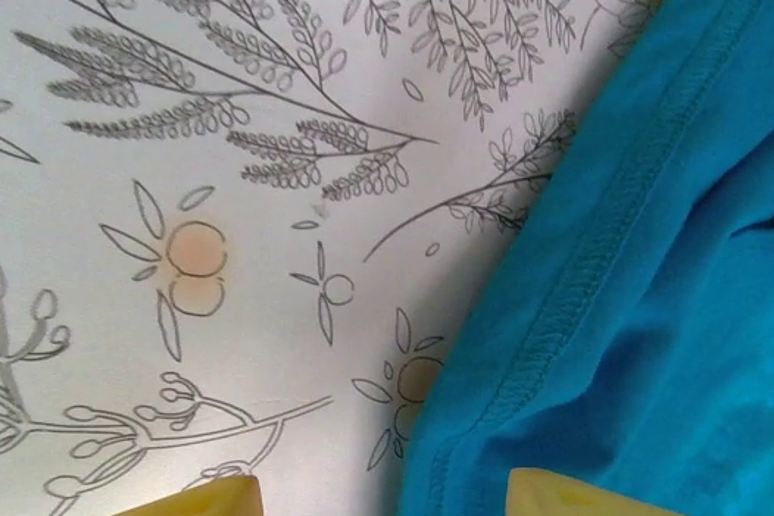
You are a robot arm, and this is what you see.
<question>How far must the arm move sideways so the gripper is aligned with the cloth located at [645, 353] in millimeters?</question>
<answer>right 65 mm</answer>
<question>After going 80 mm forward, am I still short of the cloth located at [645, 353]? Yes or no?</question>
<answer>no</answer>
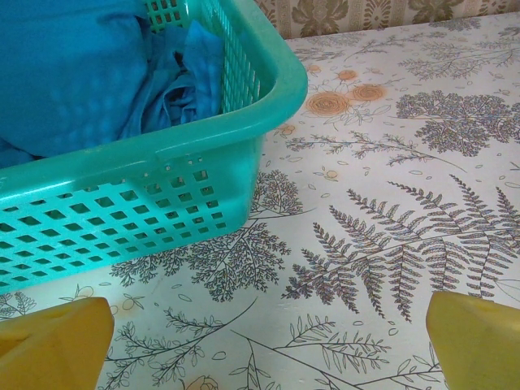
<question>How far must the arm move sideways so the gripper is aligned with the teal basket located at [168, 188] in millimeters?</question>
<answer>left 44 mm</answer>
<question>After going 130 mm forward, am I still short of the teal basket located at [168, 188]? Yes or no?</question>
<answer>no</answer>
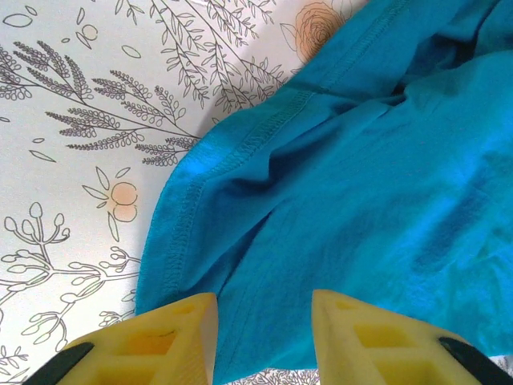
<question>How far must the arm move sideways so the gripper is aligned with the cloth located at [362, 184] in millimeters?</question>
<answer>right 61 mm</answer>
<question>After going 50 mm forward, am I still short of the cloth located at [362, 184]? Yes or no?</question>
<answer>yes</answer>
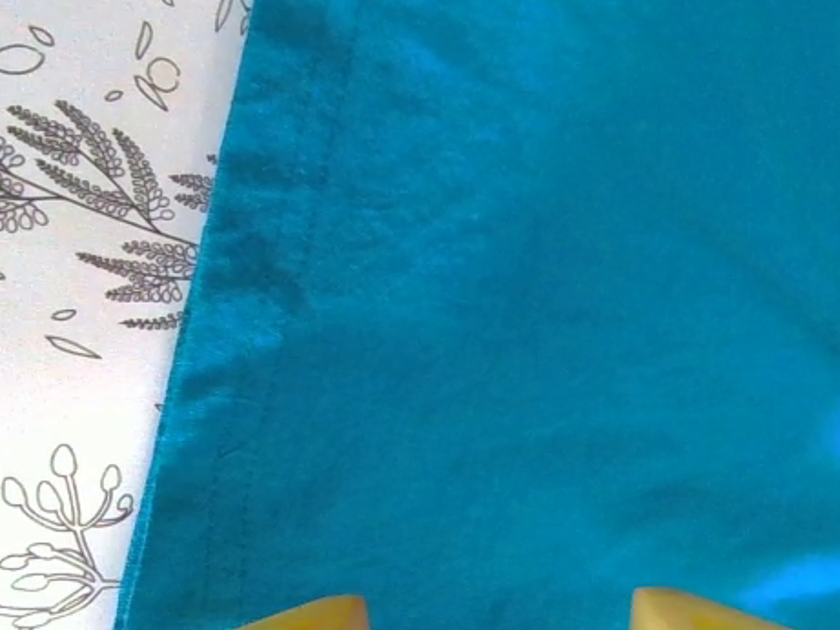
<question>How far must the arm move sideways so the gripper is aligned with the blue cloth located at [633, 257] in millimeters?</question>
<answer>right 35 mm</answer>
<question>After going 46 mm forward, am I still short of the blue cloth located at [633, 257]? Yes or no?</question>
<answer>yes</answer>
